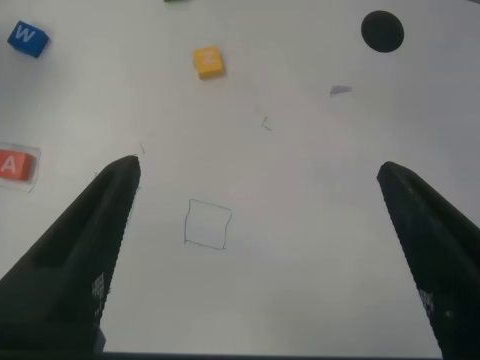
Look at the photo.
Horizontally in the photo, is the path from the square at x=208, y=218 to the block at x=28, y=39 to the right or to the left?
left

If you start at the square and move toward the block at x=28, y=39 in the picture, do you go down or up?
up

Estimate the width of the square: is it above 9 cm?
nope

